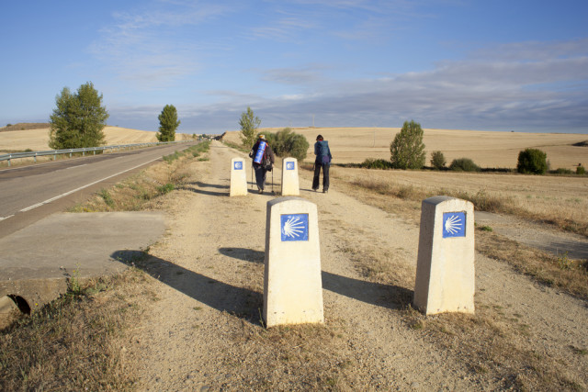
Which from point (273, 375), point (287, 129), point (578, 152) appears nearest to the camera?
point (273, 375)

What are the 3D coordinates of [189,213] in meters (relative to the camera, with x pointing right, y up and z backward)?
(-2.58, -0.43, -9.88)

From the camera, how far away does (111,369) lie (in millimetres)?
3236

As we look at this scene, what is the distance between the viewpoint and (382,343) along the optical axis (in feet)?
12.7

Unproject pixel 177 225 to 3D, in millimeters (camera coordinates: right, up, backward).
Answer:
(-2492, -630, -8547)

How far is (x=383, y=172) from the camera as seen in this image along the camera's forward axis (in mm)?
46750

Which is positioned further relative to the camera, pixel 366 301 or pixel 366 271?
pixel 366 271

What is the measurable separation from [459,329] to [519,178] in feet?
143

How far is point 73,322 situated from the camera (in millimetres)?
4035

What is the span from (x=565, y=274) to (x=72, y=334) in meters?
6.50

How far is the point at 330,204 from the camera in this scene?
1193 centimetres

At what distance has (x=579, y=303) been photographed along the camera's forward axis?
16.4 ft

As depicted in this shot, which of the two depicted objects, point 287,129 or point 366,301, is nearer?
point 366,301

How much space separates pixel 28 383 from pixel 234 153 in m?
36.5

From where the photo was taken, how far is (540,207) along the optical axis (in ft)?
42.6

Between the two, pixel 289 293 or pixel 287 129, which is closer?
pixel 289 293

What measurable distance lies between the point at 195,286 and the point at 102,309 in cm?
120

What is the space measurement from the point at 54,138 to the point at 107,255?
51.2 meters

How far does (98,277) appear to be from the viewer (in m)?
5.18

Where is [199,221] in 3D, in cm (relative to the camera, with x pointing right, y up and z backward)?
(-214, -58, -906)

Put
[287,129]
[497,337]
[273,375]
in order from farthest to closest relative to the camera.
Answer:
1. [287,129]
2. [497,337]
3. [273,375]

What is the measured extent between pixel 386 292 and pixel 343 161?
5887 cm

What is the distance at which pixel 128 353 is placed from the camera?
3.57 metres
